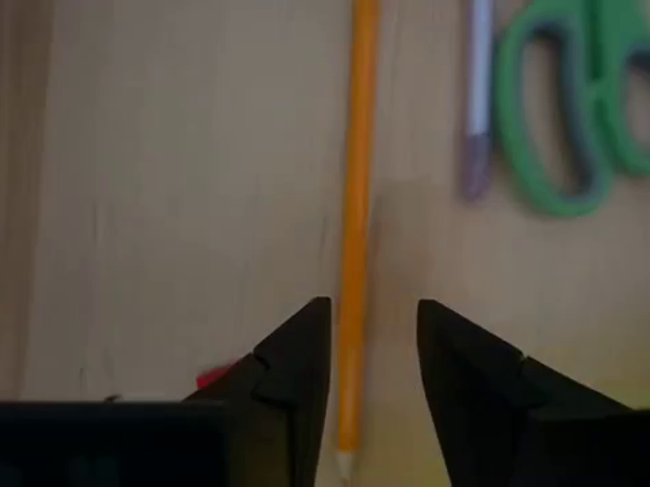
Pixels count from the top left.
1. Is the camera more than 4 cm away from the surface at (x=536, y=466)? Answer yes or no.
yes
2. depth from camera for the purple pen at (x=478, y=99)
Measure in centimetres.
roughly 15.8 cm
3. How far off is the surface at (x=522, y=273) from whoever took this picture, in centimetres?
roughly 16.5 cm
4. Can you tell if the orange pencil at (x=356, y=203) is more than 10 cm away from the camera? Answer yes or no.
yes
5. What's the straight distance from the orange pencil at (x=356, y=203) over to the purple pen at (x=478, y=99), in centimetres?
roughly 6.0 cm
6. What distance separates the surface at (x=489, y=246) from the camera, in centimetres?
roughly 16.3 cm
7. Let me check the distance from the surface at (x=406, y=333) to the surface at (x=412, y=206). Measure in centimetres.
roughly 4.7 cm
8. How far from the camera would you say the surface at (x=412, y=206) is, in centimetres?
roughly 16.0 cm
